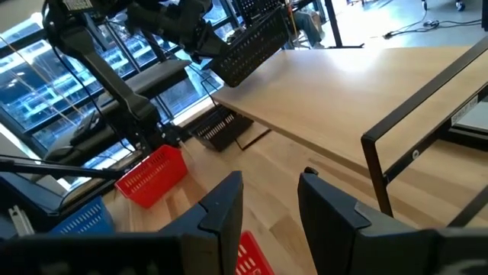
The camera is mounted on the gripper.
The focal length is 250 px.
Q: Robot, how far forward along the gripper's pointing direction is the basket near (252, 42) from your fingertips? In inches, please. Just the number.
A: 16.0
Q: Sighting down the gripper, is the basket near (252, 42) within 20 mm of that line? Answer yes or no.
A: no
